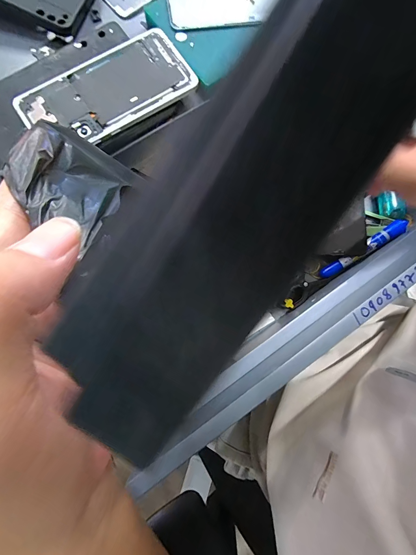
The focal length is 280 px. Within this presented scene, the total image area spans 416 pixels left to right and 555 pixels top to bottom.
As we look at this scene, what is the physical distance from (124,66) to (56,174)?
0.591 ft

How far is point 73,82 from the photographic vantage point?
251 millimetres

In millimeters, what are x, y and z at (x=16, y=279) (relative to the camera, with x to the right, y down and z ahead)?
(-49, 1, 70)

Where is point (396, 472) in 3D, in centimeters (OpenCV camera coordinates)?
(11.9, 12.3, 17.3)

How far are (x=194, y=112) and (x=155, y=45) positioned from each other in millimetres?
65

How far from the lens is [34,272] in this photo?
75 millimetres

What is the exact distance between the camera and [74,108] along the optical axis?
0.806 ft

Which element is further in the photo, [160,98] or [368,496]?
[160,98]

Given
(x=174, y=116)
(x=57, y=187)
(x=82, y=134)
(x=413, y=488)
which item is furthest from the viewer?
(x=174, y=116)

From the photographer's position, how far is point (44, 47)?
0.275 m

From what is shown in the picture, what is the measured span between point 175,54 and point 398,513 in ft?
1.259

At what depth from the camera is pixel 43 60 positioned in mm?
266

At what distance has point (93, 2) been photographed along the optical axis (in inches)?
11.53

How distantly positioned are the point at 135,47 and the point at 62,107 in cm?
9.0

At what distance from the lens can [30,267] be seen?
0.075m

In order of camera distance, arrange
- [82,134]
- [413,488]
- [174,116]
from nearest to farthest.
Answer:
1. [413,488]
2. [82,134]
3. [174,116]

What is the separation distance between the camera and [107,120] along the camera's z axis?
0.806 ft

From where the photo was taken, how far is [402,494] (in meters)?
0.163

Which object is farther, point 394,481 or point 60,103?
point 60,103

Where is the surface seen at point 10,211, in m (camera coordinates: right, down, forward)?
(-0.090, -0.030, 0.125)

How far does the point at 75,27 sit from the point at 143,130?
139 mm

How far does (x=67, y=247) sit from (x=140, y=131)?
216 millimetres

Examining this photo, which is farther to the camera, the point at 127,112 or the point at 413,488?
the point at 127,112
